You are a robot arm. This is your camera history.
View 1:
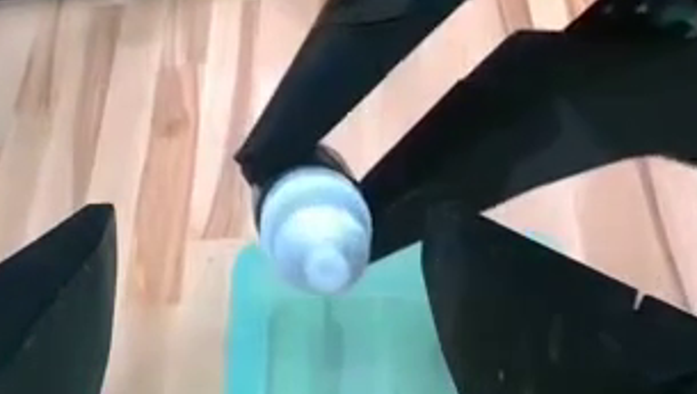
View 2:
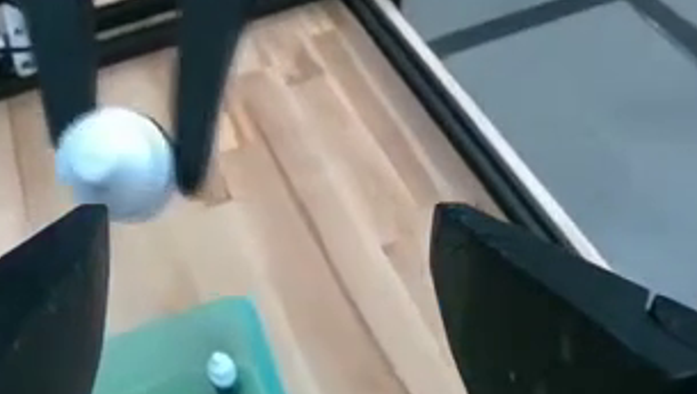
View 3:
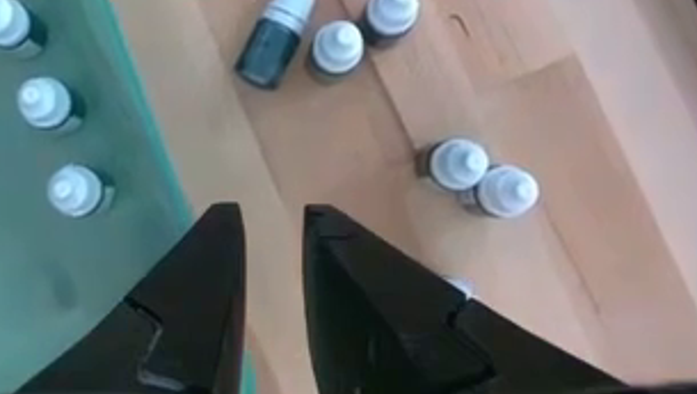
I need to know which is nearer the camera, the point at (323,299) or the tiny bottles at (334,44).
The point at (323,299)
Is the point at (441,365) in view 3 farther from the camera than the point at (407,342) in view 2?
Nope
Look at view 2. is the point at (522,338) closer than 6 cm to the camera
Nope
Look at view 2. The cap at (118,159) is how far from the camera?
10.7 cm
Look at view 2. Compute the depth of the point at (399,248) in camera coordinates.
57.9 cm
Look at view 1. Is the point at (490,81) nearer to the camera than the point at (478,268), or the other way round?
The point at (478,268)
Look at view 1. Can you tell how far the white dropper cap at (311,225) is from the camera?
11.2 cm
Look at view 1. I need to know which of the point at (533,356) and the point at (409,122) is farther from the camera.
The point at (409,122)
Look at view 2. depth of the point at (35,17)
12.8 cm
